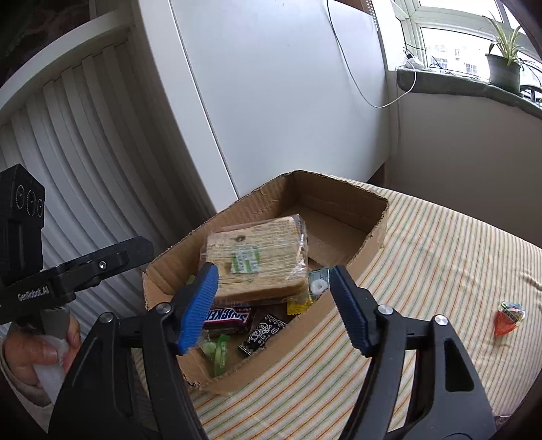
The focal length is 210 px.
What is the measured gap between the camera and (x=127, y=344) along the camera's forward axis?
5.7 cm

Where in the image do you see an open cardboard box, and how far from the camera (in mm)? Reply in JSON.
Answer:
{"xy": [339, 189], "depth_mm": 261}

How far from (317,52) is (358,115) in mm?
205

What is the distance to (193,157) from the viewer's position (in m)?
0.221

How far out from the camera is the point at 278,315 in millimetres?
195

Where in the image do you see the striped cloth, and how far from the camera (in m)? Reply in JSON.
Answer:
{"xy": [440, 271], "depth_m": 0.176}

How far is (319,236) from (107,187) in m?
0.346

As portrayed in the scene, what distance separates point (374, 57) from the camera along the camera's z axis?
426 mm

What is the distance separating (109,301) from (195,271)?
0.853 feet

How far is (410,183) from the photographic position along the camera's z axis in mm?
658

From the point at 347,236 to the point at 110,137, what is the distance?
388 mm

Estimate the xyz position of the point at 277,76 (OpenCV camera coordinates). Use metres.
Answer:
(0.009, -0.207, 0.266)

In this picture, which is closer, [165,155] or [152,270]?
[152,270]

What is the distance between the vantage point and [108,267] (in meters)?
0.096

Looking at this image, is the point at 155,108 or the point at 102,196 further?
the point at 102,196

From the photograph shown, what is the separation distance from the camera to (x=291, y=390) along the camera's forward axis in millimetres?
133

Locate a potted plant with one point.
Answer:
[505,67]

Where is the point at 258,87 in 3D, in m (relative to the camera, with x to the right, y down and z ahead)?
(-0.018, -0.176, 0.253)

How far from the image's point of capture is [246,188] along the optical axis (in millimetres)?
296

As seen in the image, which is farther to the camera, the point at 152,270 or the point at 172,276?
the point at 172,276

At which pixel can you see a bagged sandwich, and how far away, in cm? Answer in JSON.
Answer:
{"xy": [257, 261], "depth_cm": 20.2}

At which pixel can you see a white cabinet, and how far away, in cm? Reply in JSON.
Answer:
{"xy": [271, 101], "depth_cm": 27.6}

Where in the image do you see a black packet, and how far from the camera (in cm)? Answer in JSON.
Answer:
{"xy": [263, 333], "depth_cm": 17.2}
